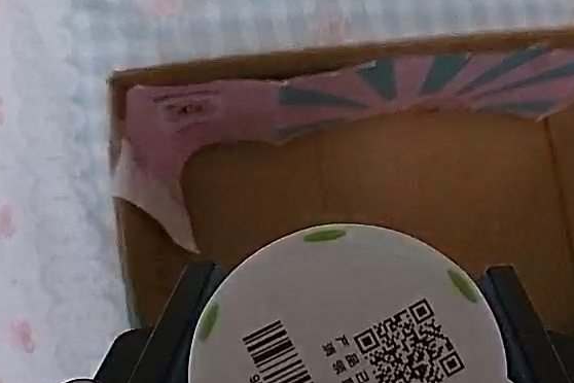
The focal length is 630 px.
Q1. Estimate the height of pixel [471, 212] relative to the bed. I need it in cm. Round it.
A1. 0 cm

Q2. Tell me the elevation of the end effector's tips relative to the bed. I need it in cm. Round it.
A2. 19 cm

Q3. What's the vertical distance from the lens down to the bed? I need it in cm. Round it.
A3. 32 cm

